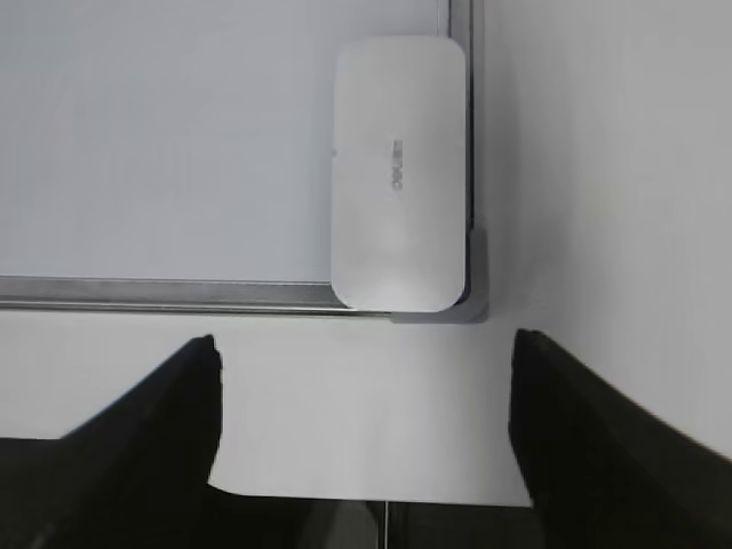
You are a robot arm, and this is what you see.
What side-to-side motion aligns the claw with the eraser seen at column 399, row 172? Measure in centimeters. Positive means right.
2.2
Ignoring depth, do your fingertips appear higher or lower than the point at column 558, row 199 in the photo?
lower
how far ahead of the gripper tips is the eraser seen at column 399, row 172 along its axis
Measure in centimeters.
17.7
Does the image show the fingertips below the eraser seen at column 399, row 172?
yes
